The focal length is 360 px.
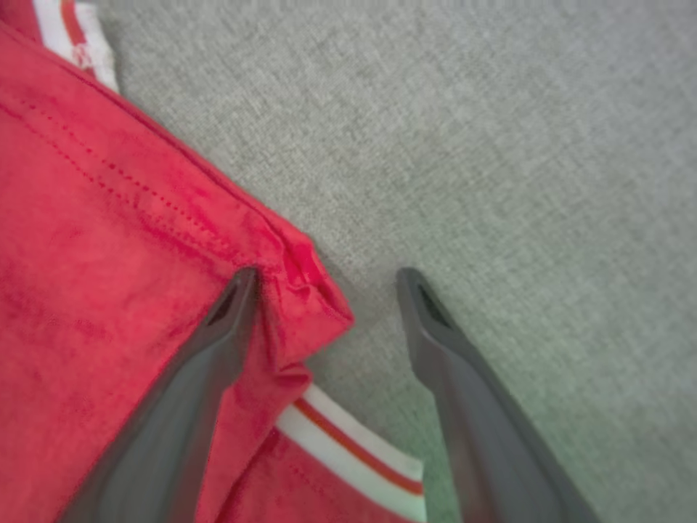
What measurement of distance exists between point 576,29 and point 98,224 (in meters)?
0.137

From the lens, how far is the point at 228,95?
8.8cm

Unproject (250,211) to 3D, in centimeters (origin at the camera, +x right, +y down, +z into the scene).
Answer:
(-2.6, -1.4, 9.3)

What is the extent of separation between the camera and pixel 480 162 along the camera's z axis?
0.306 ft

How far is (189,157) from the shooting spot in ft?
0.297

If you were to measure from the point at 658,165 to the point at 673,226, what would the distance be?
0.017m

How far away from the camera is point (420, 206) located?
95 millimetres

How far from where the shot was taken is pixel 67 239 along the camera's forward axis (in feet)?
0.306

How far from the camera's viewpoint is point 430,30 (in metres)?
0.090

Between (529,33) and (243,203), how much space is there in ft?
0.277

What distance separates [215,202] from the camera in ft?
0.304

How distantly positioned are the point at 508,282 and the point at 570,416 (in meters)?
0.040

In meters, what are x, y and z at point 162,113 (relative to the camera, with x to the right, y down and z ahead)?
(-0.049, -0.039, 0.089)

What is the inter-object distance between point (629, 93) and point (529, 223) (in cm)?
4.3

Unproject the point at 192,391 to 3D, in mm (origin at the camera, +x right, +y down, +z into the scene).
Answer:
(-30, 25, 67)

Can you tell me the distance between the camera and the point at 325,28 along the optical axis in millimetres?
89

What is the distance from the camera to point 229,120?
0.293 feet

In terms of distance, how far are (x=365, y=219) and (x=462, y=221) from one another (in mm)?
25
